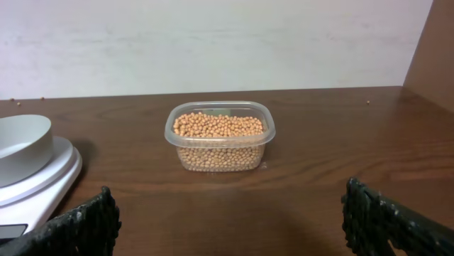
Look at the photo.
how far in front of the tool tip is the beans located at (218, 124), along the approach 27.0 centimeters.
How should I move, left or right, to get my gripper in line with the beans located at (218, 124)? Left.
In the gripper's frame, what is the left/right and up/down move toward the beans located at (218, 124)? Left: 1.3 centimeters / down: 8.1 centimeters.
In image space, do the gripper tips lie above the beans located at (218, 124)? No.
